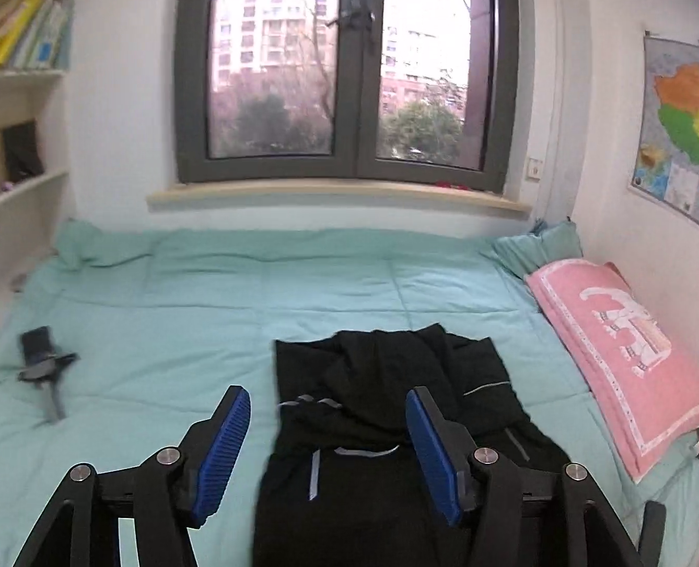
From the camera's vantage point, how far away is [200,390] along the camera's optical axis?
52.2cm

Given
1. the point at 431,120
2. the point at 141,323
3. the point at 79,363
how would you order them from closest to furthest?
the point at 79,363 < the point at 141,323 < the point at 431,120

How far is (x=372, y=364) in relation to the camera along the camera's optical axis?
55.3 centimetres

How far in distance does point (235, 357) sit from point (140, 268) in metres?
0.49

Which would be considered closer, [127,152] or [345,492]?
[345,492]

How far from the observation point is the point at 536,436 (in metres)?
0.47

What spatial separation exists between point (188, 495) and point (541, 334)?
2.962ft

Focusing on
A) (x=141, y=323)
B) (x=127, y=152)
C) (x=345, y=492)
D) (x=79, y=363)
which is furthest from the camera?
(x=127, y=152)

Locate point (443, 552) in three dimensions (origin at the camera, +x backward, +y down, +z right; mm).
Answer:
(-305, 351, 132)

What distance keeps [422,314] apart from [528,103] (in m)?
0.89

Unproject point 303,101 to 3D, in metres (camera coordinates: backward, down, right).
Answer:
(-0.922, -0.589, -0.139)

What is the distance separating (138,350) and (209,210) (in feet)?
1.70

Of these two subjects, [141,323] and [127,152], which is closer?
[141,323]

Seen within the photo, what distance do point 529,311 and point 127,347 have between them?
1.05 meters

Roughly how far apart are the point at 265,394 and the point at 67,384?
44.7 centimetres

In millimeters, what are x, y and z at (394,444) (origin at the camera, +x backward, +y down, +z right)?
(-455, 248, 73)

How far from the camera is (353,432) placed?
455 mm

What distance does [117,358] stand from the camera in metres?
0.55

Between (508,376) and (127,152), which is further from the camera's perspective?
(127,152)

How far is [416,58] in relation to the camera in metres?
0.90

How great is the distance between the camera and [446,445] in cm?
7.8

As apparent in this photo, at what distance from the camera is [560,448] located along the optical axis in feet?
1.45

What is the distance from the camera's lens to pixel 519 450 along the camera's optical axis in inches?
18.09
